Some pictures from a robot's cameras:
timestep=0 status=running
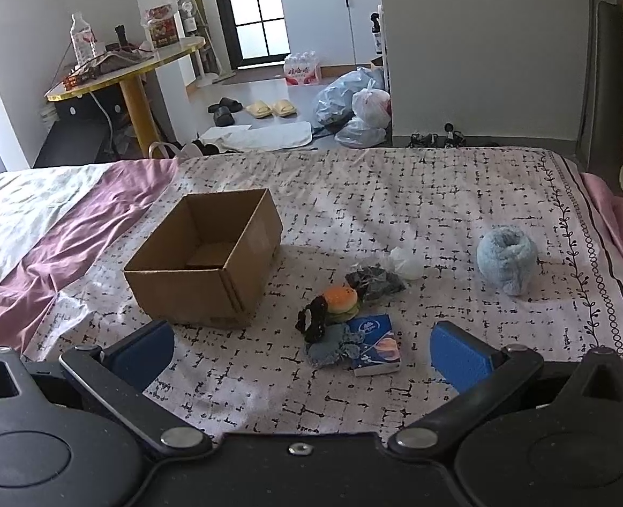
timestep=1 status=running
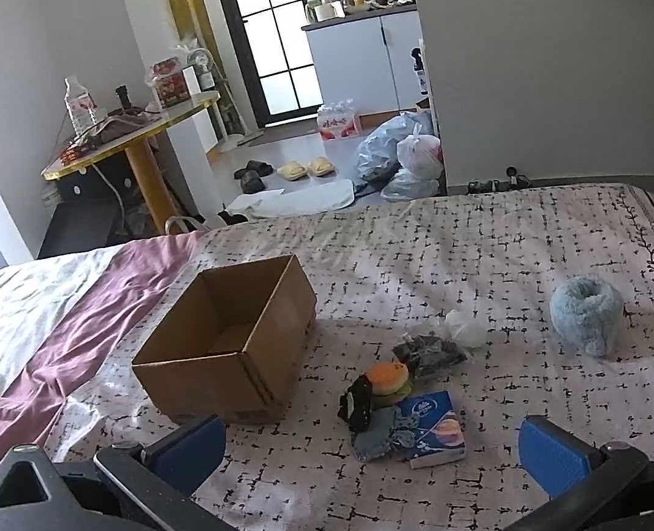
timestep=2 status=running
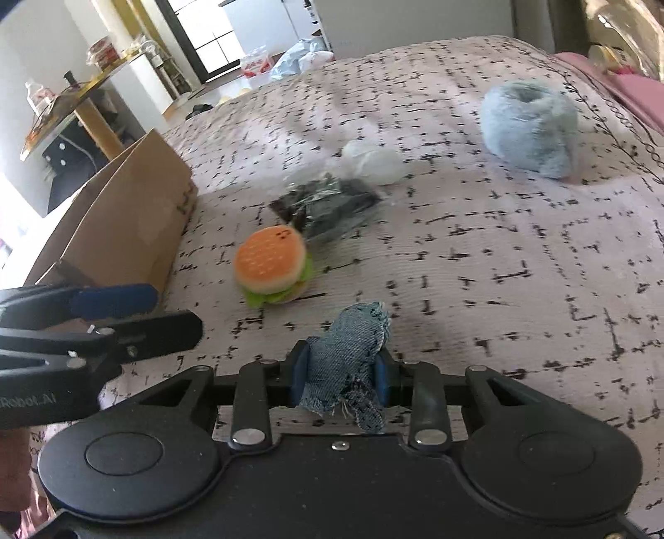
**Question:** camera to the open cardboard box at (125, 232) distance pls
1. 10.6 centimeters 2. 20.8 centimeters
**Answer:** 2

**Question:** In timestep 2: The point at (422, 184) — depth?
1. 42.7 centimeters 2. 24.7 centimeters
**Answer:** 2

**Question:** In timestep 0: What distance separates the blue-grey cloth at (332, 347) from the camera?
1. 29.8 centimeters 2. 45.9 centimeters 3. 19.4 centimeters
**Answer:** 2

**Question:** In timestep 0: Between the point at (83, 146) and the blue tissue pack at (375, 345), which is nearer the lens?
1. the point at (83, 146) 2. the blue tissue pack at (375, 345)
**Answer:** 2

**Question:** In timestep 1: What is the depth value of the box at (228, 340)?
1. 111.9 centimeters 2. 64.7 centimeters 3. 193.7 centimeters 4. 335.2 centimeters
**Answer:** 2

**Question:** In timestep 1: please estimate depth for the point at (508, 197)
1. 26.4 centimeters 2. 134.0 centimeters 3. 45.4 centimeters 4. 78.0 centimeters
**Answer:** 4

